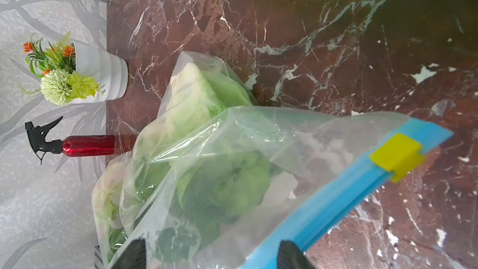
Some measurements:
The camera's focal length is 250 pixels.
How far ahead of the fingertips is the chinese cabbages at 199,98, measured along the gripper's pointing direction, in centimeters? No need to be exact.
Something like 17 cm.

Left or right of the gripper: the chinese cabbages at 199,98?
For the chinese cabbages at 199,98, it's left.

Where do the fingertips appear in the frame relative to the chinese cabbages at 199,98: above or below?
In the frame, the fingertips are below the chinese cabbages at 199,98.

